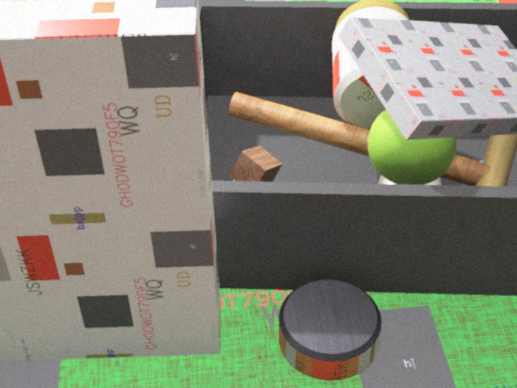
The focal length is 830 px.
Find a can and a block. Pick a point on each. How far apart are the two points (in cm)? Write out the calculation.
Can: pixel (329, 329), depth ≈ 67.7 cm
Block: pixel (255, 166), depth ≈ 74.0 cm
Offset across the image ≈ 14.7 cm
Depth offset = 74.0 - 67.7 = 6.3 cm
Total distance = √(offset across the image² + depth offset²) = √(14.7² + 6.3²) = 16.0 cm
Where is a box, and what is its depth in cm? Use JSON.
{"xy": [438, 75], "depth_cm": 71.4}
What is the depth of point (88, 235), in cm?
60.1
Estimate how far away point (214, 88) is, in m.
0.958
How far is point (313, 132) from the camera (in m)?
0.803
